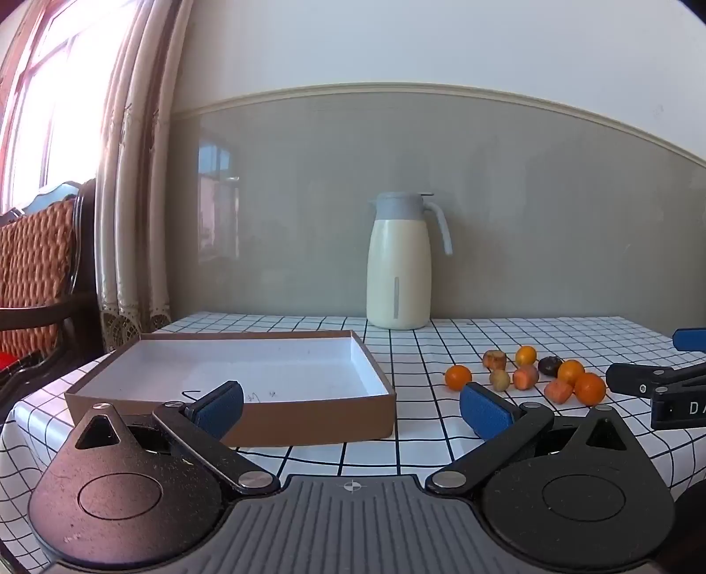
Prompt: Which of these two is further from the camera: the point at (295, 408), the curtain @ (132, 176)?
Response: The curtain @ (132, 176)

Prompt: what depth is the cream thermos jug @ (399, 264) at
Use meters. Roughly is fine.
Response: 0.63 meters

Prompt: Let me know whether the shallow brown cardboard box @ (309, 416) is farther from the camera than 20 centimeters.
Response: Yes

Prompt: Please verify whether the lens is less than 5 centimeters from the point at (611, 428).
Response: No

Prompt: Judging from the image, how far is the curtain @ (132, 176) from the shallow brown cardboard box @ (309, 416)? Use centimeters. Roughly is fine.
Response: 75 centimeters

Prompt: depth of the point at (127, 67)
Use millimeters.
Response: 564 millimeters

